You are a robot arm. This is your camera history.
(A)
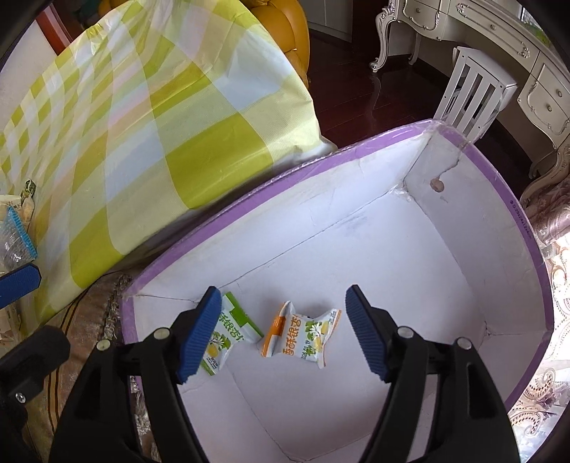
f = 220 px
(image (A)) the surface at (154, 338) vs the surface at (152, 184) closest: The surface at (154, 338)
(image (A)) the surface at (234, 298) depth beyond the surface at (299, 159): 8.6 cm
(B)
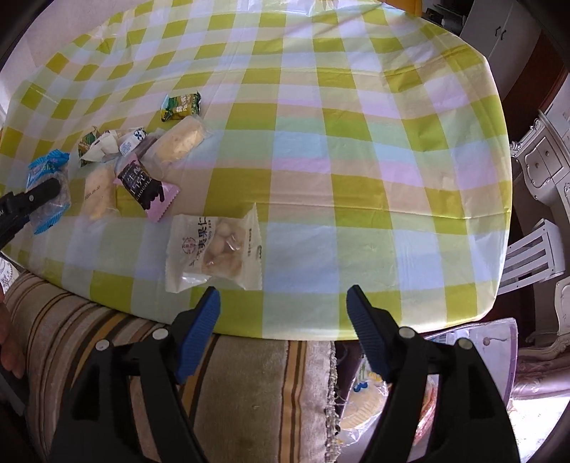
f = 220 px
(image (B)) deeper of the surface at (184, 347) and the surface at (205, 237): The surface at (205, 237)
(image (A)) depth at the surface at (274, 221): 17.0 cm
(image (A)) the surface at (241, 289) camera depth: 22.9 cm
